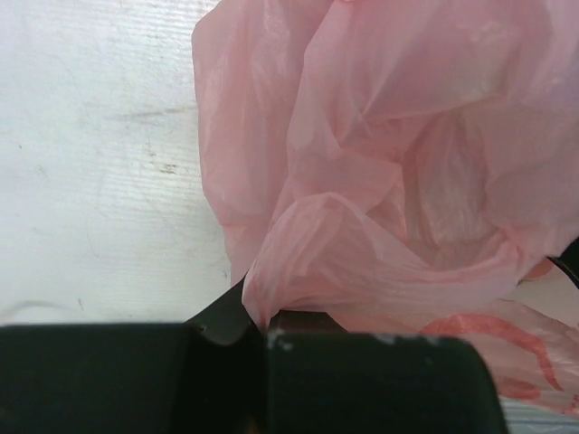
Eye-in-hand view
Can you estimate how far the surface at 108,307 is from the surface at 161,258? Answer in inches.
roughly 2.2 in

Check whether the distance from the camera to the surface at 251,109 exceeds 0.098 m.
yep

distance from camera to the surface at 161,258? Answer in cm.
roughly 23.8 cm

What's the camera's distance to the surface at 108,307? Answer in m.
roughly 0.248 m

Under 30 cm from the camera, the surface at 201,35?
yep

